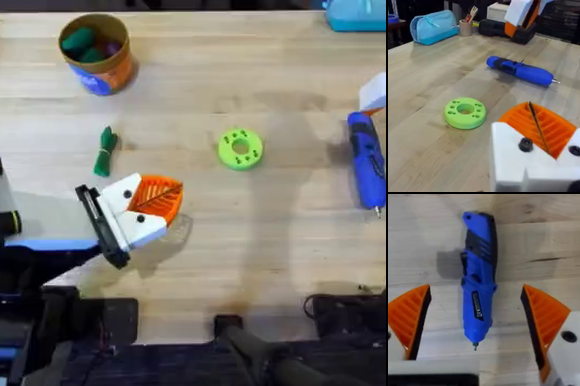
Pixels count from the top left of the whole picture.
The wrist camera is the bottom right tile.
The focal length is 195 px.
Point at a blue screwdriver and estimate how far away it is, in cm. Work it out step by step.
Position in the image: (477, 284)
Endpoints: (461, 280), (495, 280)
Apparent size = 495 − 461 = 34 px
Real size ≈ 5.4 cm
Depth = focal length × real size / apparent size = 195 × 5.4 / 34 = 31.0 cm
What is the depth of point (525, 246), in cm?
34.2
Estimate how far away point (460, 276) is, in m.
0.35
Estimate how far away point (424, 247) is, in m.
0.33
